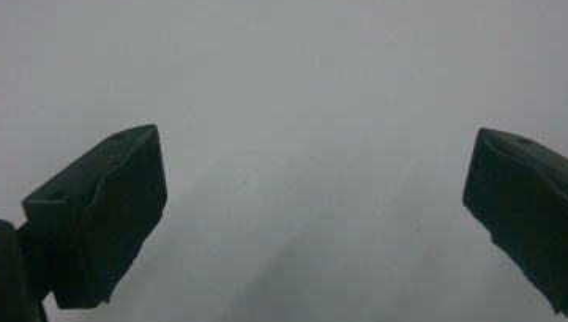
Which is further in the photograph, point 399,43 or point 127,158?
point 399,43

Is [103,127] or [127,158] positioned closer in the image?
[127,158]

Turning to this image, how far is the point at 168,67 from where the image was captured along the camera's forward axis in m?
0.208

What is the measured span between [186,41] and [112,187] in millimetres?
173

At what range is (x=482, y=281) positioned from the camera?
119 millimetres

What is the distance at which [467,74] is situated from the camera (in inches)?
7.08

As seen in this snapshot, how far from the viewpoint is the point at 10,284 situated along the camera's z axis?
53 millimetres

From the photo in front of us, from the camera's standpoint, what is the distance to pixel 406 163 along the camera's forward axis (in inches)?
5.94

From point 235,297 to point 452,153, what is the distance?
0.360ft

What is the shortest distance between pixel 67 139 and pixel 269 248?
12.5 centimetres

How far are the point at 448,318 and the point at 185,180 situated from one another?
117mm

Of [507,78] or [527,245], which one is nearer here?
[527,245]

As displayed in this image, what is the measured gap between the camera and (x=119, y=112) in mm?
188

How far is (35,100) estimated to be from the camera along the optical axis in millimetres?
202

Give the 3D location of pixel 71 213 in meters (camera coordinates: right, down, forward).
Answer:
(-0.038, 0.010, 0.062)

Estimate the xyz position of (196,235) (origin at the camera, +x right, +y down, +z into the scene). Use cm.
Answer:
(-3.5, 3.0, 14.0)

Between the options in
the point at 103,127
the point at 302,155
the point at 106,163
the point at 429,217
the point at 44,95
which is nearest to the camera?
the point at 106,163

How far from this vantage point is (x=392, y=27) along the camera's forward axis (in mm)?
211

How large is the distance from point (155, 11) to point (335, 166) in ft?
0.617

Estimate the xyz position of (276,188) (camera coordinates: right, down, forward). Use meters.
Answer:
(-0.003, 0.012, 0.149)

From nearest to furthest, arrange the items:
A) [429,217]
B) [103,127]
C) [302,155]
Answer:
[429,217], [302,155], [103,127]

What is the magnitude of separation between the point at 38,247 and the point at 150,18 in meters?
0.221

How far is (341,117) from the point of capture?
17.0cm
